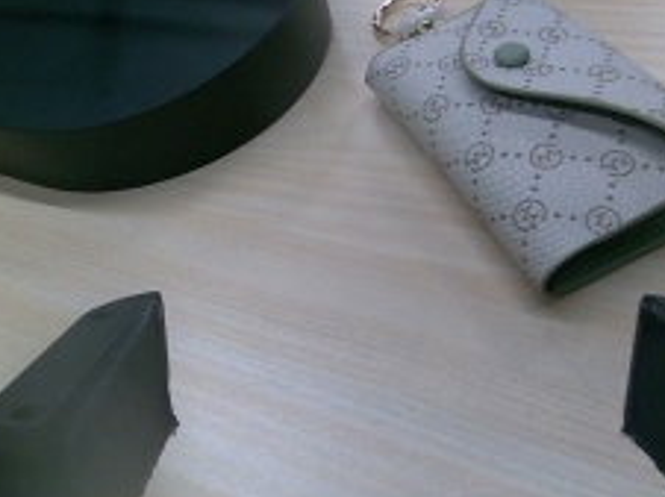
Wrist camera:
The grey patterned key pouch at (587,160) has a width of 5.9 cm.
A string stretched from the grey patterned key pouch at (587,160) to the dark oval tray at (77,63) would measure 21.6 cm.
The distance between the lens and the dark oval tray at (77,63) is 27.3 cm.
